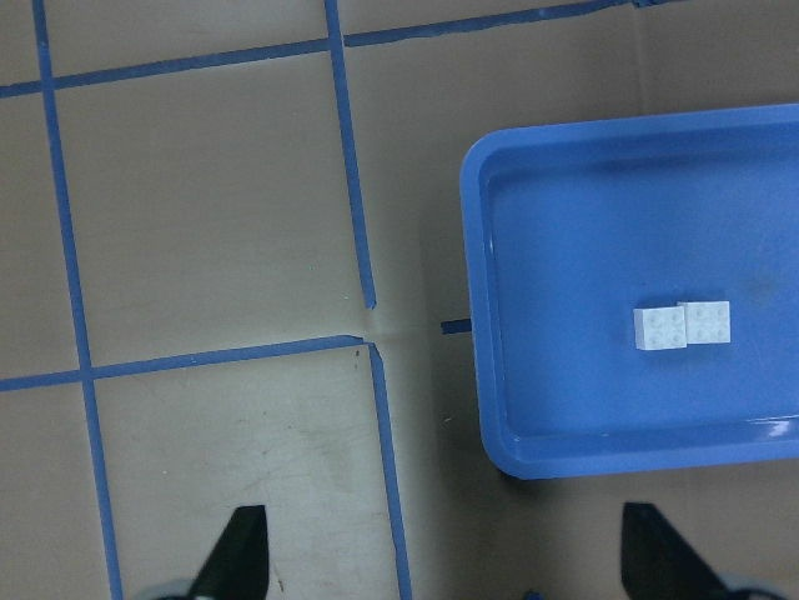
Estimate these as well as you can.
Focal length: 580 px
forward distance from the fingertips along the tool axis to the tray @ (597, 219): 31 cm.
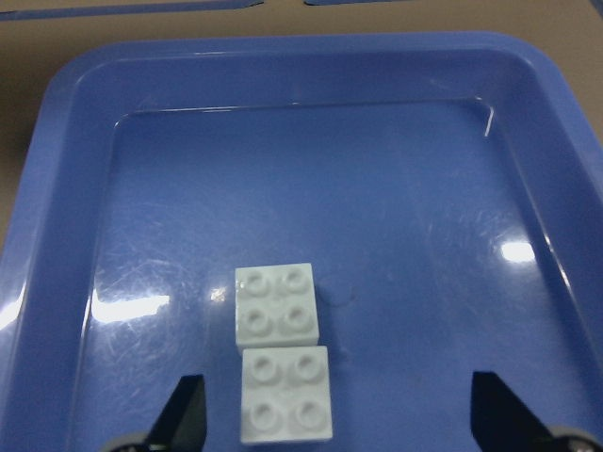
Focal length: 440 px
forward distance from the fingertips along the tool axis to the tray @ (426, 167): 10 cm.
